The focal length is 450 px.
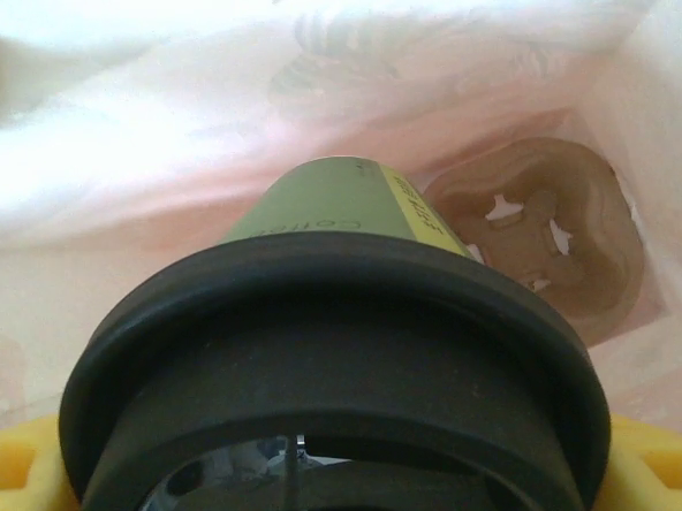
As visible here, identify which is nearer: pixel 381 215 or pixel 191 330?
pixel 191 330

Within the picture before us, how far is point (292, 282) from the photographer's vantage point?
56mm

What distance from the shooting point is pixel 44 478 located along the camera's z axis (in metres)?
0.062

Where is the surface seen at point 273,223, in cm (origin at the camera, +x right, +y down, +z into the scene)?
(-1.2, -0.6, 7.9)

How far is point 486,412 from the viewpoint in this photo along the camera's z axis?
52 mm

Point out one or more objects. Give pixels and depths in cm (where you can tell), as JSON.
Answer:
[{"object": "brown cardboard cup tray", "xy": [548, 235]}, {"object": "black lid", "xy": [330, 350], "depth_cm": 5.2}]

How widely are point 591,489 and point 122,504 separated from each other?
0.060 m

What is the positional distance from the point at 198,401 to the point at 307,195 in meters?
0.056

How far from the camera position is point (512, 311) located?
0.057 m

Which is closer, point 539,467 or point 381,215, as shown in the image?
point 539,467

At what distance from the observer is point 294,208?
0.288 feet

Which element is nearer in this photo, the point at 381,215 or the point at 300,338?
the point at 300,338

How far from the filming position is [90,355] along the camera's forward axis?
0.061 meters

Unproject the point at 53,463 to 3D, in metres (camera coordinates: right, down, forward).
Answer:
(-0.042, 0.031, 0.066)

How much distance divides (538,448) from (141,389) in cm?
5.2

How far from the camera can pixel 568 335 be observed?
0.198 ft

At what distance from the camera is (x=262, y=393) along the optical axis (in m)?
0.049
